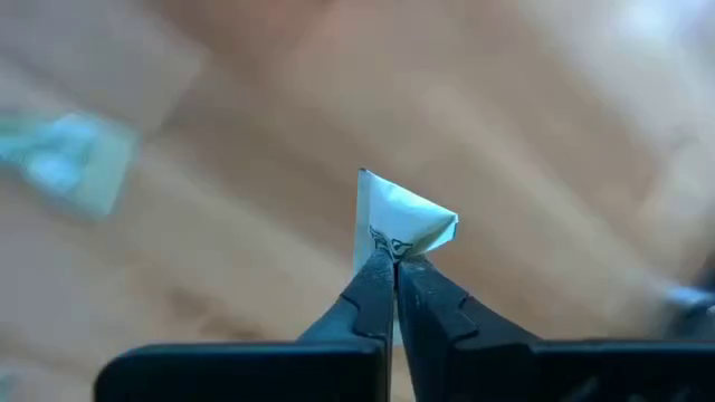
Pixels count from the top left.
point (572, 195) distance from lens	211 millimetres
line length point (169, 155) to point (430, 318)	128 millimetres
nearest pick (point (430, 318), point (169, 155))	point (430, 318)
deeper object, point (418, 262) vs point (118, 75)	point (118, 75)
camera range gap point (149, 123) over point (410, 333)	60 millimetres
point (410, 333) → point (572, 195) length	173 millimetres
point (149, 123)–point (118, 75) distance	20 millimetres
